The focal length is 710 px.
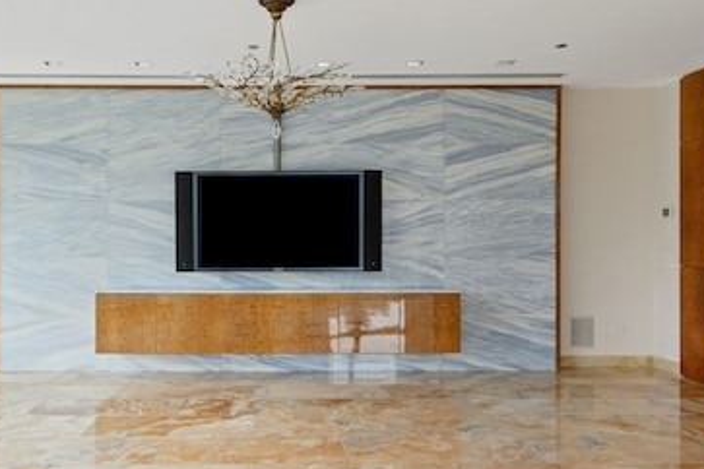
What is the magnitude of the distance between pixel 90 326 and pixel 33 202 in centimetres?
132

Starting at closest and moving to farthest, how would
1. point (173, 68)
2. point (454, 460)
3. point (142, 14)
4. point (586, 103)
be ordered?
point (454, 460), point (142, 14), point (173, 68), point (586, 103)

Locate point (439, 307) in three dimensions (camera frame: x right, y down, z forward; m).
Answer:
(0.79, 0.68, 6.56)

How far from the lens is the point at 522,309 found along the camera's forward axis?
7048 millimetres

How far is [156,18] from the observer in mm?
4937

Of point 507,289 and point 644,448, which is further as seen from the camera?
point 507,289

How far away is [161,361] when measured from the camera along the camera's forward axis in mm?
6742

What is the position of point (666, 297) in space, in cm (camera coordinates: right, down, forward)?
(303, 63, 710)

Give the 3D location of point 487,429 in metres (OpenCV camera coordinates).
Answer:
(0.90, 1.30, 4.71)

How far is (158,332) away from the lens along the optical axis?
6.36 m

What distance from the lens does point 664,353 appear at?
7.10 meters

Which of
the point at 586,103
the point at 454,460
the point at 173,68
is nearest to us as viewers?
the point at 454,460

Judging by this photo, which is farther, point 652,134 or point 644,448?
point 652,134

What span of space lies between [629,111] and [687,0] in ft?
8.49

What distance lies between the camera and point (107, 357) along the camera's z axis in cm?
669

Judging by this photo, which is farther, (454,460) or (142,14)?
(142,14)

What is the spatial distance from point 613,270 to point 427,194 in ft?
6.72

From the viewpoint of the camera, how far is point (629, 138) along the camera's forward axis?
7.39m

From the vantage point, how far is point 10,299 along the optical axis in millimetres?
6605

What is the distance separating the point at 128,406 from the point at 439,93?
13.6 feet

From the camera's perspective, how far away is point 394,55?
5.99 m

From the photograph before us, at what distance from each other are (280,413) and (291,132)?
9.77 ft

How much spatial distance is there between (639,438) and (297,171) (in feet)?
12.4
